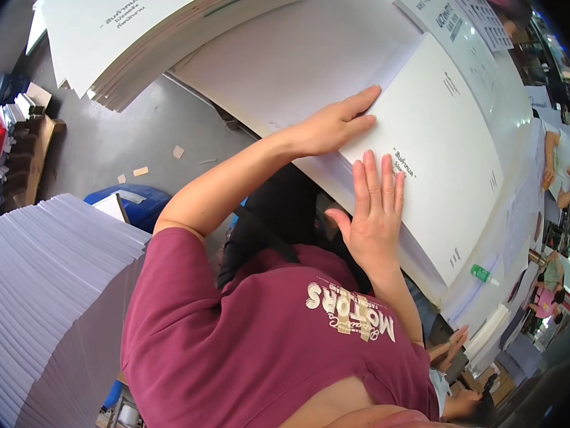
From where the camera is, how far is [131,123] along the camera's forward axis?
2.944 ft

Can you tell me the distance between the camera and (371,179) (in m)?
0.269

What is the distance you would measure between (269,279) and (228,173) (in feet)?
0.448

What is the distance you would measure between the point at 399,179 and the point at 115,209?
69.9 cm

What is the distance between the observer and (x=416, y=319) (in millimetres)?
326

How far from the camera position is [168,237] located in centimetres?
23.7

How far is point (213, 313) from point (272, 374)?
0.246 ft

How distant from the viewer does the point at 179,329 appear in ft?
0.449

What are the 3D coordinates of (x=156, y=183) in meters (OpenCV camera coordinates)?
(-0.669, -0.164, 1.005)

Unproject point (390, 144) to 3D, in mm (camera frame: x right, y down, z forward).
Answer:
(151, -98, 275)

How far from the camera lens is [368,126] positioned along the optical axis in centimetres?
24.9

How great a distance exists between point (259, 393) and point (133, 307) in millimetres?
139

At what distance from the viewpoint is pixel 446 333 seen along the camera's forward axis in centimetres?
217.4

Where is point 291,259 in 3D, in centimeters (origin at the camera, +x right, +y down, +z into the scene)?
(1.3, 8.4, 40.7)

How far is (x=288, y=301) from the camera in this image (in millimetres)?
212

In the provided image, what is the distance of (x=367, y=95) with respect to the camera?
0.247m

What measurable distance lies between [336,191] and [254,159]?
0.578ft

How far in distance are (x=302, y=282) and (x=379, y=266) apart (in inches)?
5.04
